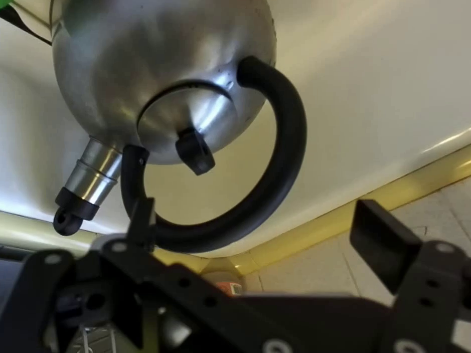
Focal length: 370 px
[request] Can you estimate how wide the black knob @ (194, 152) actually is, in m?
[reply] Just about 0.022 m.
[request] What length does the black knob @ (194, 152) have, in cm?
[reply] Maybe 3.5 cm.
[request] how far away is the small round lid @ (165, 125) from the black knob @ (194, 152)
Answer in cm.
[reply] I'd say 3.0 cm.
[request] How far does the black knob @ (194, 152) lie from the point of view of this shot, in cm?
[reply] 25.3 cm, roughly.
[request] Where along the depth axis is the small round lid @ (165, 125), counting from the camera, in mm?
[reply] That's 263 mm.
